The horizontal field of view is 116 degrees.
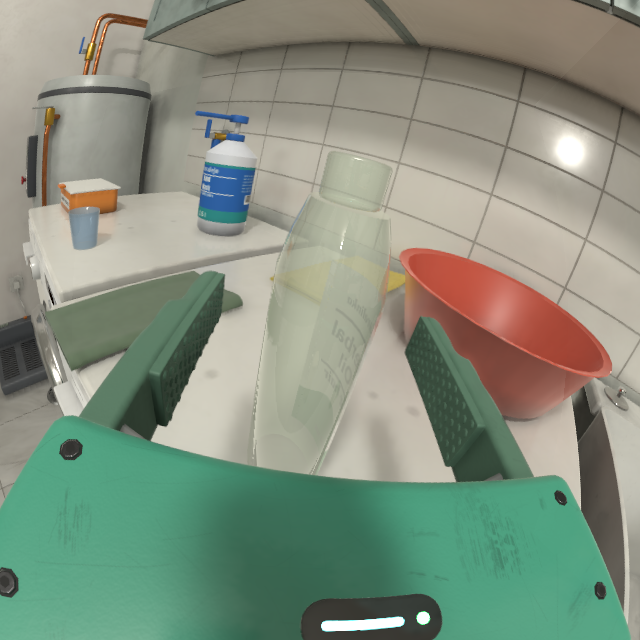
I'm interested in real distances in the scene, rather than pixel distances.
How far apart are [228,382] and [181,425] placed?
0.213 feet

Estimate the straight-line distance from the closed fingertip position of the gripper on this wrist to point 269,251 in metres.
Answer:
0.52

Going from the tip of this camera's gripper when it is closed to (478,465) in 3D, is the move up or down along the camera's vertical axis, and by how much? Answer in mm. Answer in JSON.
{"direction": "down", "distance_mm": 48}

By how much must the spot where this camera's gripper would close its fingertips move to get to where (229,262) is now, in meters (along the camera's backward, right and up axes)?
(-0.364, -0.153, 0.093)

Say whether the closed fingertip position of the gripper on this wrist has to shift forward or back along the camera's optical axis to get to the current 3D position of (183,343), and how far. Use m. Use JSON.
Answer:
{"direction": "back", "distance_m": 0.056}

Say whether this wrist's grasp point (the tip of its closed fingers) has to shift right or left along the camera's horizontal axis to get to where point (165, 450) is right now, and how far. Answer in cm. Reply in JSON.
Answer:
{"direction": "left", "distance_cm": 2.5}

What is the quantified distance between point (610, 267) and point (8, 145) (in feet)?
6.89

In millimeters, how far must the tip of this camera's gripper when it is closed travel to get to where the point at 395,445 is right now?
166

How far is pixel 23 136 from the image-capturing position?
0.81 metres

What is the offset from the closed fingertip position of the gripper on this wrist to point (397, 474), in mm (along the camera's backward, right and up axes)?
(-78, 61, -125)

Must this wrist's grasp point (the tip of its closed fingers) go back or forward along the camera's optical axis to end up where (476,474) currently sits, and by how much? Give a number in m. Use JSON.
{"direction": "back", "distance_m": 0.065}

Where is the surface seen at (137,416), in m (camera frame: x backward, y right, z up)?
(-0.067, -0.046, -0.024)

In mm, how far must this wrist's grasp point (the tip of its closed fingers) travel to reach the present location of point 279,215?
727

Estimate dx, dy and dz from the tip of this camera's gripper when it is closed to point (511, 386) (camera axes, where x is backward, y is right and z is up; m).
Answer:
(-0.123, 0.190, -0.069)

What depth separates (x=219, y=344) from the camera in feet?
1.04

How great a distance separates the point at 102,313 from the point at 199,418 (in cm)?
17.9

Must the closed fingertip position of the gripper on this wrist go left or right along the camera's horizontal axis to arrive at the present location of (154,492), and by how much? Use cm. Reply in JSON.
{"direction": "left", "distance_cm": 2.4}

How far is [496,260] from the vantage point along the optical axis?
0.53 metres

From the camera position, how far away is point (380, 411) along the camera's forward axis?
0.29 metres

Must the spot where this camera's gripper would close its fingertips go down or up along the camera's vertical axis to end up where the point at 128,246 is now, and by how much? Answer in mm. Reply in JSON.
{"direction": "up", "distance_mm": 128}
